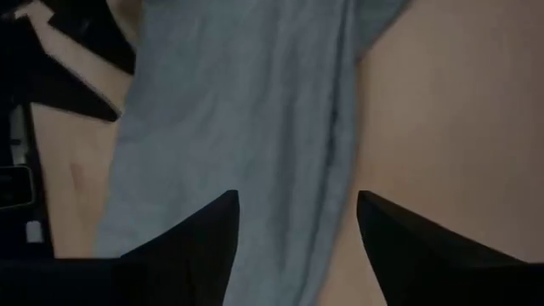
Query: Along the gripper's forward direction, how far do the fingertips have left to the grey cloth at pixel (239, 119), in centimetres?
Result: Still 10.0 cm.
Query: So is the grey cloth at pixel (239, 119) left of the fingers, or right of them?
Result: Left.
